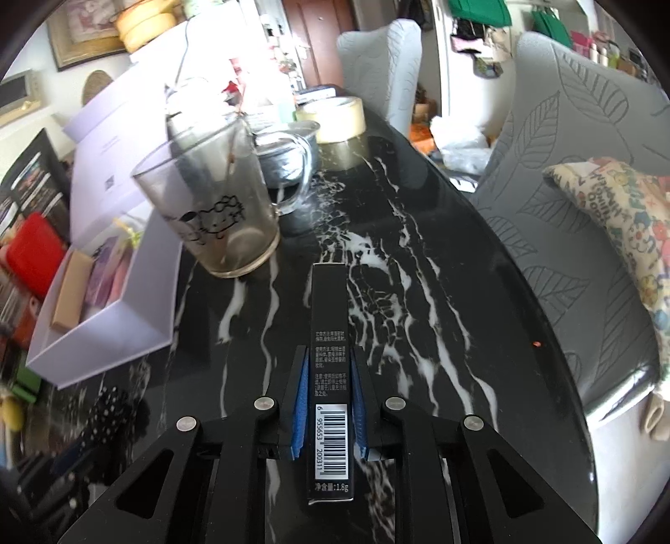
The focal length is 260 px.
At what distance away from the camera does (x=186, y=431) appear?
0.200ft

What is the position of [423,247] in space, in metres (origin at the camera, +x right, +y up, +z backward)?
(0.069, 0.028, -0.178)

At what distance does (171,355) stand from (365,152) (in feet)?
0.986

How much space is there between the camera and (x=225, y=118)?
0.148 metres

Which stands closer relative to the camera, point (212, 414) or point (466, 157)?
point (212, 414)

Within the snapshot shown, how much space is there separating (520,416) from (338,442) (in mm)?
99

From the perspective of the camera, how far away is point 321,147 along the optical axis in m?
0.323

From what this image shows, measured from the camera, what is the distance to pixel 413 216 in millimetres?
200

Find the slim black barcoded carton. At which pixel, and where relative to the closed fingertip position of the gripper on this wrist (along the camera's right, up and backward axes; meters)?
[329,360], offset (-0.001, 0.004, 0.020)

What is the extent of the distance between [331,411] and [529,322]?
132 mm

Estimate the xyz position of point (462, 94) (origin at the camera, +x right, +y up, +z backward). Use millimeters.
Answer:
(928, 1341, -1252)

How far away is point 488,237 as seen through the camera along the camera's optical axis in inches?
6.77

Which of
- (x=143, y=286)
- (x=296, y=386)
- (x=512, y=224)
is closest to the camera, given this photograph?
(x=296, y=386)

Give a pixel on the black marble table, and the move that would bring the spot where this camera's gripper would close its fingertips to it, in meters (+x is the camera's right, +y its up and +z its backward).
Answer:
(418,293), offset (0.055, 0.032, -0.027)

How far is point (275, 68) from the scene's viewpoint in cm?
32.1

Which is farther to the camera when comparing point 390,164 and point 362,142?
point 362,142

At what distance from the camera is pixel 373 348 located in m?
0.141

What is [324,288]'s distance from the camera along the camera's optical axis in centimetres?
13.1

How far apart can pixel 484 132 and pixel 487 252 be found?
6.644ft
